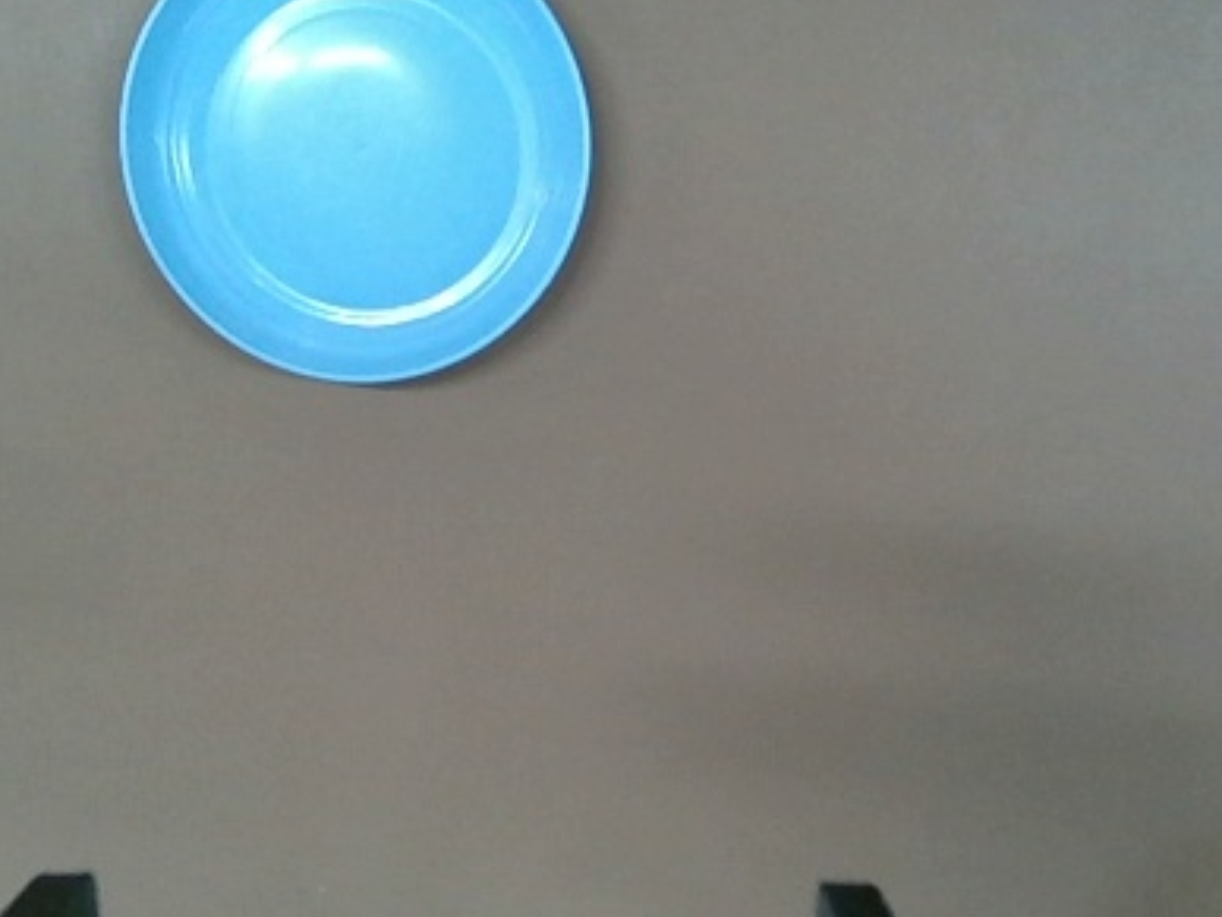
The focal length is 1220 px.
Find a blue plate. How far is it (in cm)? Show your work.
Location: (357, 115)
Opposite edges: (124, 140), (590, 140)
Span in the image = 590 - 124 = 466 px
Physical span ~ 19.9 cm
Depth = focal length * physical span / span in the image = 1220 * 19.9 / 466 = 52.1 cm
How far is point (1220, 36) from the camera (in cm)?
52.1
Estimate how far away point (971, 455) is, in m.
0.563
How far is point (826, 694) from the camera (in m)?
0.589
